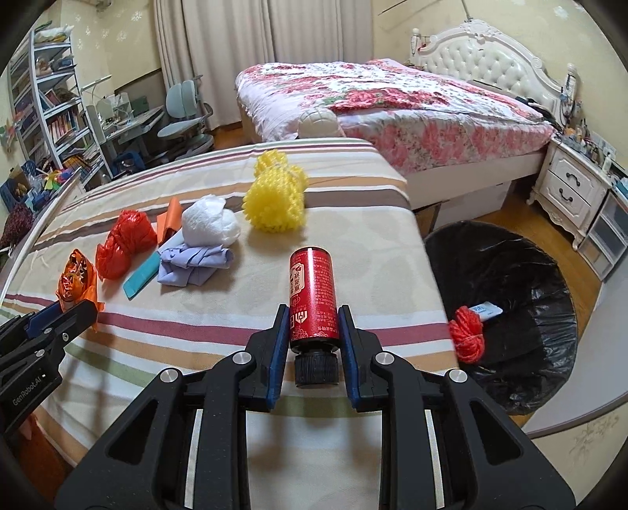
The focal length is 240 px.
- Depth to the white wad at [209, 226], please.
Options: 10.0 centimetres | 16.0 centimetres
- 16.0 centimetres
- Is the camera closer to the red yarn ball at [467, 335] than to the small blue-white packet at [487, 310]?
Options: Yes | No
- Yes
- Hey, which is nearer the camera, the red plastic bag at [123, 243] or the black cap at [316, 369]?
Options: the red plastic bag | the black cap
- the black cap
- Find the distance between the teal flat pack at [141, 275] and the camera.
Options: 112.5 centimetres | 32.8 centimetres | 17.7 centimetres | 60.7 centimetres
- 17.7 centimetres
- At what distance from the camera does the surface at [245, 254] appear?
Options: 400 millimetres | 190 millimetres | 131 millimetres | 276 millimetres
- 190 millimetres
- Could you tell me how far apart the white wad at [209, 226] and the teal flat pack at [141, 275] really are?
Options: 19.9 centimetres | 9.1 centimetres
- 9.1 centimetres
